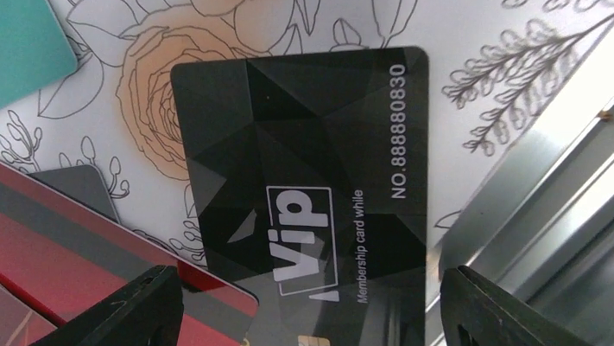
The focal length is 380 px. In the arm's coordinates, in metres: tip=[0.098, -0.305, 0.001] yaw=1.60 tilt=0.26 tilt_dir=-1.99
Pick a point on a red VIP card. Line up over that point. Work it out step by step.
Red VIP card: pixel (63, 257)
Where the gripper would land: (312, 285)
Error right in the image ≈ -0.074 m
Error up in the image ≈ 0.000 m
Image right, in the arm's axes = (cos(yaw), sin(yaw)) = (cos(1.60), sin(1.60)) = (-0.029, 1.000)
Image up, in the arm's axes = (-sin(yaw), cos(yaw)) = (-1.000, -0.029)
Move = error right * image right + error up * image up = -0.074 * (-0.029, 1.000) + 0.000 * (-1.000, -0.029) = (0.002, -0.074) m
Target = tip + move = (0.098, -0.305) + (0.002, -0.074) = (0.100, -0.379) m
Distance to move = sqrt(0.002^2 + (-0.074)^2) = 0.074 m
Lined up before the move (within 0.02 m)? 0.074 >= 0.02, so no
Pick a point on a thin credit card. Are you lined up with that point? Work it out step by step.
Thin credit card: pixel (76, 181)
Where the gripper would land: (312, 285)
Error right in the image ≈ -0.063 m
Error up in the image ≈ 0.025 m
Image right, in the arm's axes = (cos(yaw), sin(yaw)) = (cos(1.60), sin(1.60)) = (-0.029, 1.000)
Image up, in the arm's axes = (-sin(yaw), cos(yaw)) = (-1.000, -0.029)
Move = error right * image right + error up * image up = -0.063 * (-0.029, 1.000) + 0.025 * (-1.000, -0.029) = (-0.023, -0.064) m
Target = tip + move = (0.098, -0.305) + (-0.023, -0.064) = (0.075, -0.369) m
Distance to move = sqrt((-0.023)^2 + (-0.064)^2) = 0.068 m
Lined up (within 0.02 m)? 0.068 >= 0.02, so no
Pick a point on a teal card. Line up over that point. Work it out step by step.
Teal card: pixel (5, 52)
Where the gripper would land: (312, 285)
Error right in the image ≈ -0.075 m
Error up in the image ≈ 0.058 m
Image right, in the arm's axes = (cos(yaw), sin(yaw)) = (cos(1.60), sin(1.60)) = (-0.029, 1.000)
Image up, in the arm's axes = (-sin(yaw), cos(yaw)) = (-1.000, -0.029)
Move = error right * image right + error up * image up = -0.075 * (-0.029, 1.000) + 0.058 * (-1.000, -0.029) = (-0.056, -0.077) m
Target = tip + move = (0.098, -0.305) + (-0.056, -0.077) = (0.042, -0.382) m
Distance to move = sqrt((-0.056)^2 + (-0.077)^2) = 0.095 m
Lined up before the move (within 0.02 m)? 0.095 >= 0.02, so no
